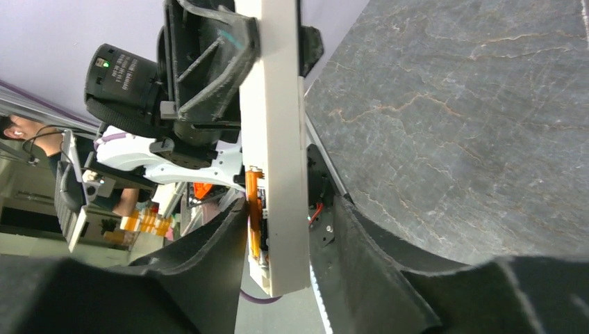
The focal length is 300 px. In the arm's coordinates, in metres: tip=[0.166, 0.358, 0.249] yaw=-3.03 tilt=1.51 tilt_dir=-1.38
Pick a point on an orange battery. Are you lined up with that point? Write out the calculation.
Orange battery: pixel (253, 209)
Spot straight below the gripper: (290, 202)
Offset right in the image ~ -0.010 m
Offset up in the image ~ -0.004 m
Image right, in the arm's axes = (cos(yaw), sin(yaw)) = (cos(-3.03), sin(-3.03)) = (-0.994, -0.111)
Image up, in the arm's axes = (-sin(yaw), cos(yaw)) = (0.111, -0.994)
Move = offset right * image right + offset up * image up = -0.010 * (-0.994, -0.111) + (-0.004) * (0.111, -0.994) = (0.009, 0.005) m
Target = tip + move = (0.166, 0.358) + (0.009, 0.005) = (0.175, 0.363) m
Distance to move = sqrt(0.009**2 + 0.005**2) = 0.010 m
Lined up (within 0.02 m)? 0.010 < 0.02, so yes
